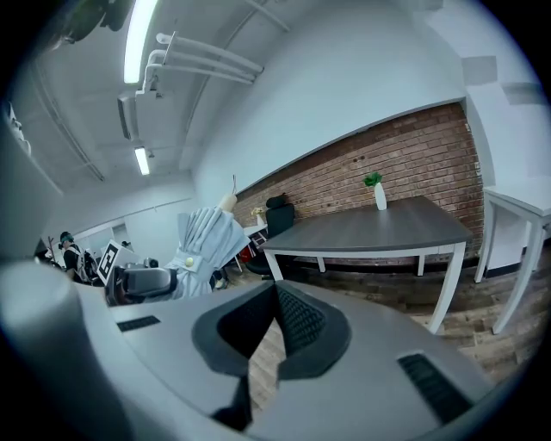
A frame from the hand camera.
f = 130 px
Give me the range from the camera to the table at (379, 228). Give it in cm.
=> around 58.9 centimeters
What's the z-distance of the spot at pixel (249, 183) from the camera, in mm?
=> around 2010 millimeters
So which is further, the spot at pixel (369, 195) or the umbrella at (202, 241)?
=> the spot at pixel (369, 195)
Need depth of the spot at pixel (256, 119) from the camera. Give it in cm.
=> around 153.2 centimeters
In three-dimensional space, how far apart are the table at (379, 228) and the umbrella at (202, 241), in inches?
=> around 30.6 inches
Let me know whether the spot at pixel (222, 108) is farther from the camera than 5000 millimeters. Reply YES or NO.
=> NO
